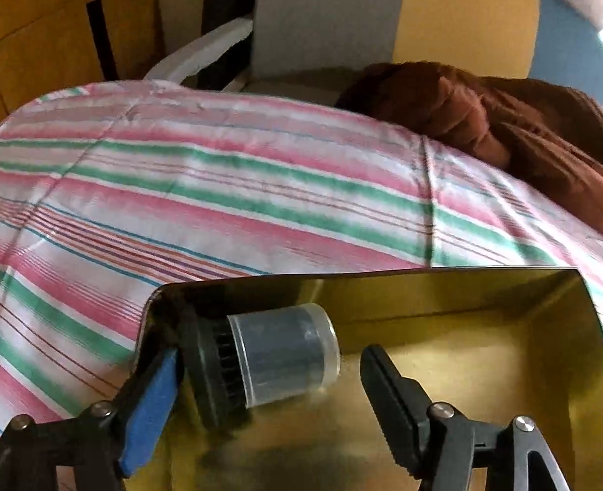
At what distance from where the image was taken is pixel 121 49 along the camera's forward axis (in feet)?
2.445

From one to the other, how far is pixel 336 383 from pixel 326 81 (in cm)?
79.2

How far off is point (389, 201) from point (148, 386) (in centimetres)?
21.5

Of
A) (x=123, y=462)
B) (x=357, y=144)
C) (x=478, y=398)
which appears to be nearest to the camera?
(x=123, y=462)

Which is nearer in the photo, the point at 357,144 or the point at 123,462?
the point at 123,462

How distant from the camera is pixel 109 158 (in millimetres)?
257

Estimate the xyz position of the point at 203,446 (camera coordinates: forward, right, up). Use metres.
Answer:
(0.127, -0.049, -0.104)

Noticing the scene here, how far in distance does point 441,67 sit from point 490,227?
1.225 ft

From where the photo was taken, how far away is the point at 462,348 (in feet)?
0.558

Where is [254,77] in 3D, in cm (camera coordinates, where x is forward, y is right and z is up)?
(78.3, -12.4, 48.8)

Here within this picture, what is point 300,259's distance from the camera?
20.2 centimetres

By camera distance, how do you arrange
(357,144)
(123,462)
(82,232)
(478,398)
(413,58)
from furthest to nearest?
(413,58) → (357,144) → (82,232) → (478,398) → (123,462)

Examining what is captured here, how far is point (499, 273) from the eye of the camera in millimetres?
147

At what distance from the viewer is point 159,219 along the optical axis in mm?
214

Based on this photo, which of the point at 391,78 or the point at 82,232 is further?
the point at 391,78

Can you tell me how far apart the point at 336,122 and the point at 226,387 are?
0.276m

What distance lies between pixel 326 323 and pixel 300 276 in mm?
24

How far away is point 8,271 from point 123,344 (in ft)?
0.456

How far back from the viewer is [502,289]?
0.535ft

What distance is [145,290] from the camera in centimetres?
18.0

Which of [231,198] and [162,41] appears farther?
[162,41]

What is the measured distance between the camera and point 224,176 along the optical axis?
0.244 m

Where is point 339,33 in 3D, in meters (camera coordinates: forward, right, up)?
(0.645, 0.110, 0.546)
